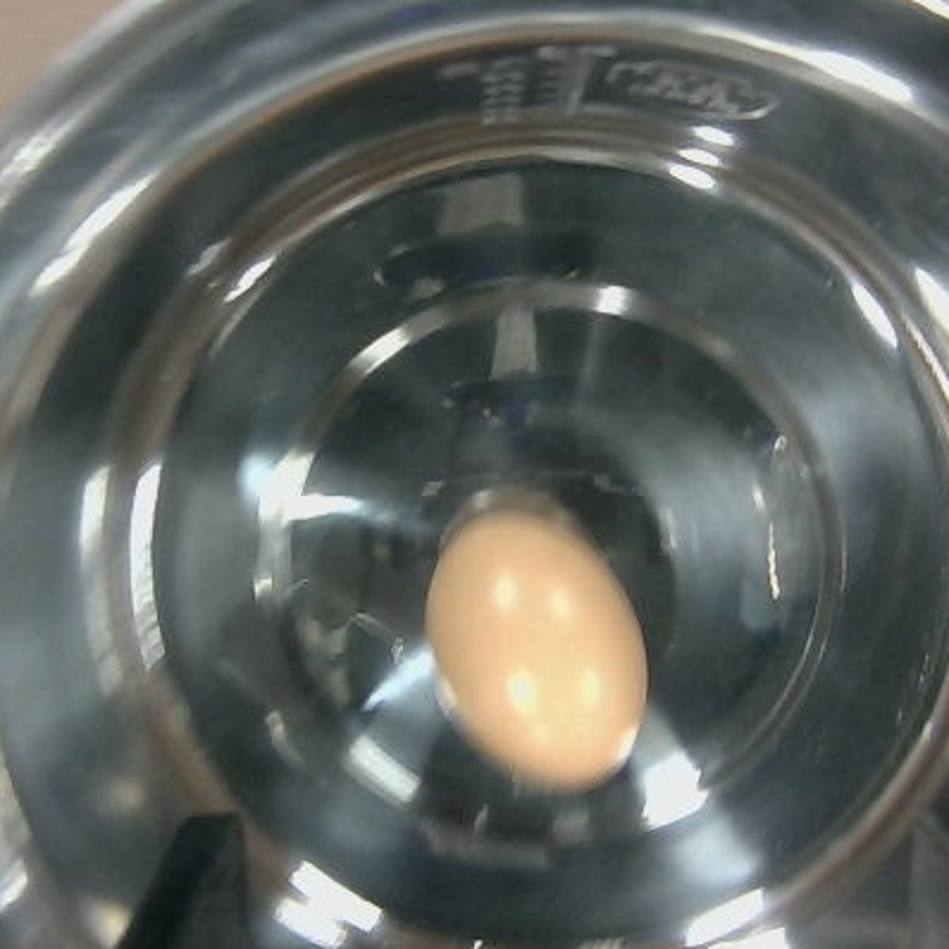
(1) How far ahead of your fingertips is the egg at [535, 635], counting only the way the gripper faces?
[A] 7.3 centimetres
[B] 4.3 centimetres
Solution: A
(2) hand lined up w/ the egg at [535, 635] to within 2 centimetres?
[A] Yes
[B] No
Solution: A
